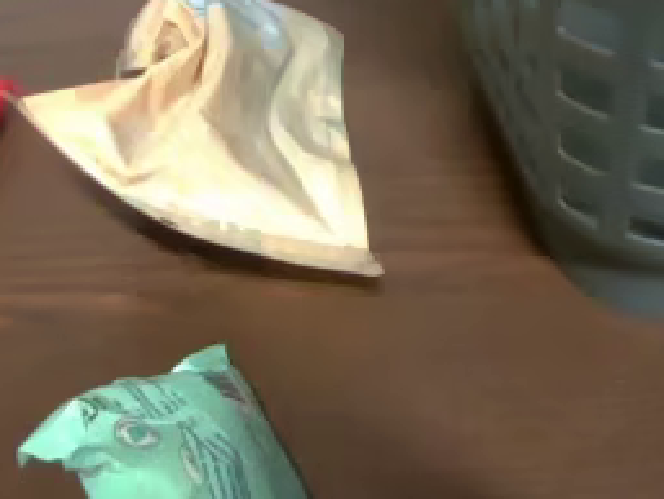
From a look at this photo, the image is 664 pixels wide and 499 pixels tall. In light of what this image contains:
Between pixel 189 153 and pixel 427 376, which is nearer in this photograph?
pixel 427 376

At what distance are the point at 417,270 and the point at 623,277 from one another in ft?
0.25

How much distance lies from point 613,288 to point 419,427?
94 millimetres

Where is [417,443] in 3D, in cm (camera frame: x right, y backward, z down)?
(2.7, -28.3, 6.3)

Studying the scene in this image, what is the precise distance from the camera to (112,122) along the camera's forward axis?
1.085 feet

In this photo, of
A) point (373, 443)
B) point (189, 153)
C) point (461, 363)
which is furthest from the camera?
point (189, 153)

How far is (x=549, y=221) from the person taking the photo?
32.5cm

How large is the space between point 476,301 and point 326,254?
0.06 meters

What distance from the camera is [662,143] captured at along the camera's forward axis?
0.818 feet

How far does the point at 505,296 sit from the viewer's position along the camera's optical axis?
1.080 ft

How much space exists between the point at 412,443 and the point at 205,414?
3.02 inches

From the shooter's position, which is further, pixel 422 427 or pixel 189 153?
pixel 189 153

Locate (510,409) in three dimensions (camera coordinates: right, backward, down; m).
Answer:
(0.059, -0.291, 0.053)

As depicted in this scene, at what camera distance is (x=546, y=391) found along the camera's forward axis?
0.969 feet

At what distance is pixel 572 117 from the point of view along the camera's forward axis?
10.45 inches

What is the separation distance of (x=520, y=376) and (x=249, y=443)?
10.9cm

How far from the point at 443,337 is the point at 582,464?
6.6 centimetres

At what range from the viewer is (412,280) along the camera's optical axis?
0.34 meters

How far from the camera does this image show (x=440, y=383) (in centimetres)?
30.0

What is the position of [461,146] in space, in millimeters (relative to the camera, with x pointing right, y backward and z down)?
(60, -400, -49)

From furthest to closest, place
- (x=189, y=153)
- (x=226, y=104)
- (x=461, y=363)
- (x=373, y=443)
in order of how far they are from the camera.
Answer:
(x=226, y=104), (x=189, y=153), (x=461, y=363), (x=373, y=443)

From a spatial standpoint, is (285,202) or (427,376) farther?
(285,202)

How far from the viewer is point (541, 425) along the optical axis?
286 millimetres
